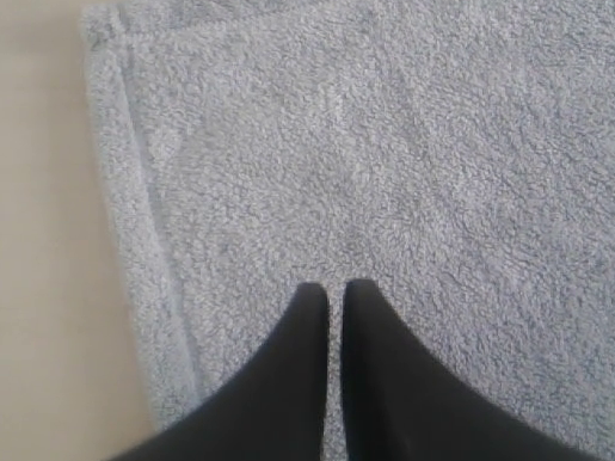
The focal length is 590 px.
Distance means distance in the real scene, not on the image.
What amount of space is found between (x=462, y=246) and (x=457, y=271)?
0.035ft

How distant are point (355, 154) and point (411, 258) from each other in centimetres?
5.0

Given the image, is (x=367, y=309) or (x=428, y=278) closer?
(x=367, y=309)

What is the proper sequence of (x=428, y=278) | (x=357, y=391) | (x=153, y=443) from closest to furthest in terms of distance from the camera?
(x=153, y=443), (x=357, y=391), (x=428, y=278)

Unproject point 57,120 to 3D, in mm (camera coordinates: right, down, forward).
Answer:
(-108, -48, 260)

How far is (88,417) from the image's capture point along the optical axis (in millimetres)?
239

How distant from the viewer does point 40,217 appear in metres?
0.254

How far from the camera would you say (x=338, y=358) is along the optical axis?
11.3cm

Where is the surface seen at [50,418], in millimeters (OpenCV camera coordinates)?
(-99, 72, 240)

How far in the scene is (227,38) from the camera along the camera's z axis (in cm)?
26.2

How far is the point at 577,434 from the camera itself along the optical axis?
0.758ft

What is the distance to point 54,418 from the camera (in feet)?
0.788

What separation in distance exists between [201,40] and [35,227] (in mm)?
107

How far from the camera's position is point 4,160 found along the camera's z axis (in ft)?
0.846

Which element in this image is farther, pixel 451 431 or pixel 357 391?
pixel 357 391

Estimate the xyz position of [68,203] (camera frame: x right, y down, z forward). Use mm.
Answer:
(-100, -12, 254)

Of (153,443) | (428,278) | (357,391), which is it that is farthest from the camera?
(428,278)

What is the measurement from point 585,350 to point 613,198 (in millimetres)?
65

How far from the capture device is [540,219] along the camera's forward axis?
24.5cm

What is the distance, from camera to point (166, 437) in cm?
6.4

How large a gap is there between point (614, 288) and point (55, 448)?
0.754ft

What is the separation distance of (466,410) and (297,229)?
17.8cm

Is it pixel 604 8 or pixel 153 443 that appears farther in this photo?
pixel 604 8
